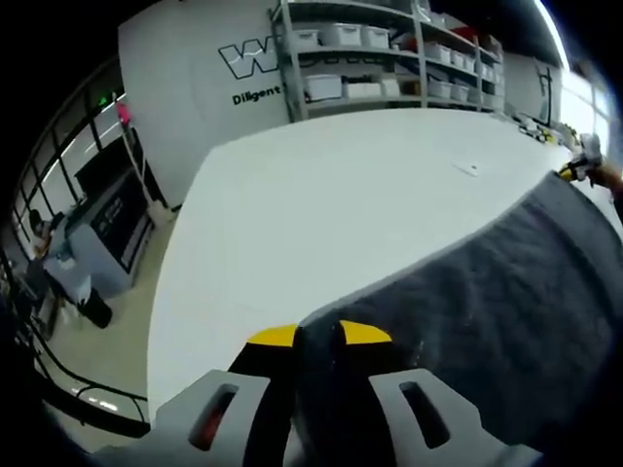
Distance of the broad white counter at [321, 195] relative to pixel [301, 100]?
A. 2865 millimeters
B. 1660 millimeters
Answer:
B.
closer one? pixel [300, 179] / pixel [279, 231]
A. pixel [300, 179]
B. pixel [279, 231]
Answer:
B.
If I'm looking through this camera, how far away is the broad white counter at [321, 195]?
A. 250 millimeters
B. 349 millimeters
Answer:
A.
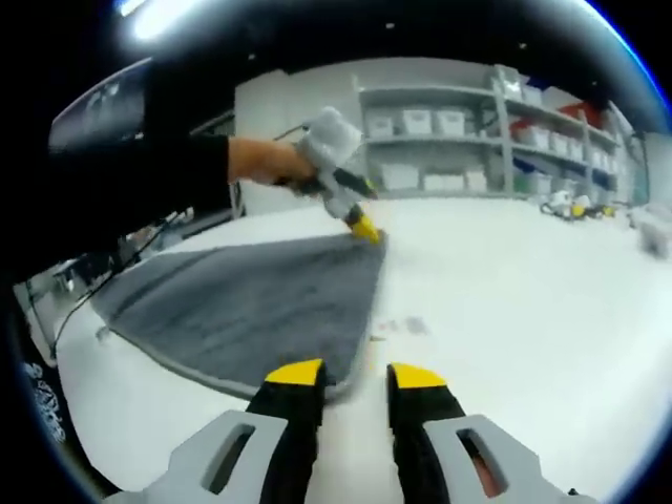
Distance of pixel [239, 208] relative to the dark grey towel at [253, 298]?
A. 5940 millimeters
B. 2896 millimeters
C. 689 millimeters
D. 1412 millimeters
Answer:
B.
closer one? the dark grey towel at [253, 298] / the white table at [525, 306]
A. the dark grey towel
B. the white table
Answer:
B.
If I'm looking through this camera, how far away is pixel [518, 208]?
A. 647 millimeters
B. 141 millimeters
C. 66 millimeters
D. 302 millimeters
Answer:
A.
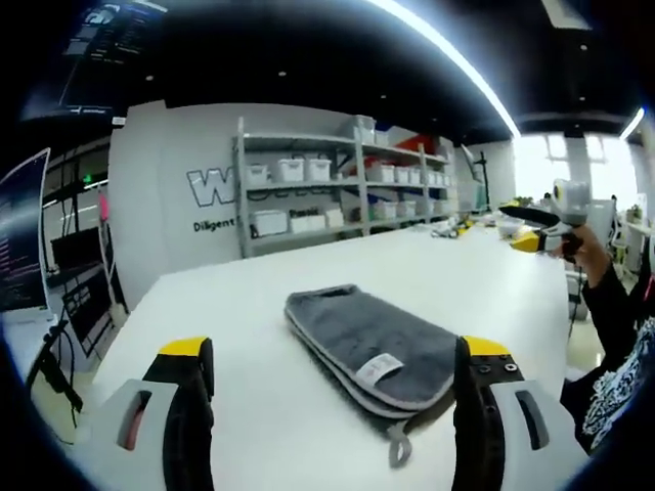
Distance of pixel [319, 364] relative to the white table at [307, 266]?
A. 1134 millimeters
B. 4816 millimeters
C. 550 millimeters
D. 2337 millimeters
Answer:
C.
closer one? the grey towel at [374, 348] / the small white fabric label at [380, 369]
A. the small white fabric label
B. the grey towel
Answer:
A.
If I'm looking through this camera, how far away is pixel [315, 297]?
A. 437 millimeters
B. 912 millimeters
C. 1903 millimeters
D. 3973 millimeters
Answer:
A.
